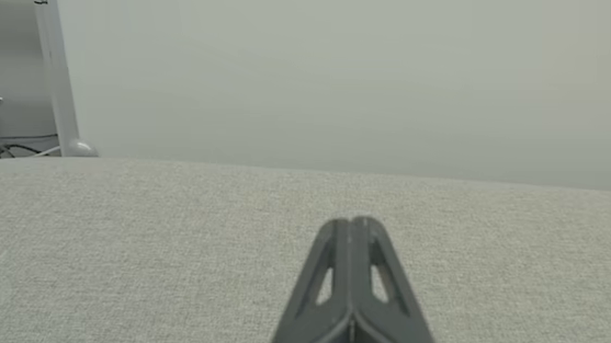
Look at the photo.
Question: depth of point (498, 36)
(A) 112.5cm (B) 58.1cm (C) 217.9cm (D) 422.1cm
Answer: B

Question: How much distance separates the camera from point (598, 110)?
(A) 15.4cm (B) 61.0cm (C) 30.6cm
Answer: B

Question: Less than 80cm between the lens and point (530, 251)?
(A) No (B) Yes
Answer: B

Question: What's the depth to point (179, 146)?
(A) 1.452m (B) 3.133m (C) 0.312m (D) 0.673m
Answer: D

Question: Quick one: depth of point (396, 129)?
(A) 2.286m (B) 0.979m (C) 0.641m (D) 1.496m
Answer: C

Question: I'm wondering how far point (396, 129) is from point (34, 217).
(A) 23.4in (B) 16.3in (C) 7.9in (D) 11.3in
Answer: B

